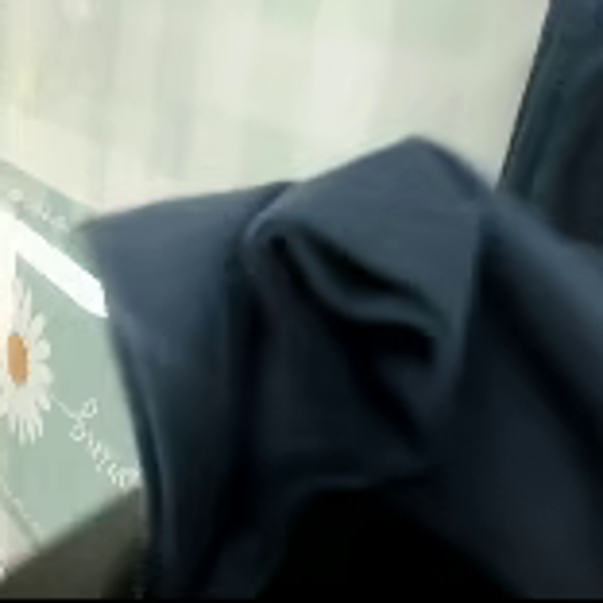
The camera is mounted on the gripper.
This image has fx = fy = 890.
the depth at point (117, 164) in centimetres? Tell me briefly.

I'd say 49.2 cm.

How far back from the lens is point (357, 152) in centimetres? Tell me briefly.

Roughly 33.4 cm from the viewpoint.

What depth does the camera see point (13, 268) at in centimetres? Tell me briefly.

Somewhere near 64.2 cm.

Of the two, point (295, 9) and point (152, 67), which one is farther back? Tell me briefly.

It's point (152, 67).

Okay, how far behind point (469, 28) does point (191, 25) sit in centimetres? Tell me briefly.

Estimated 12.9 cm.

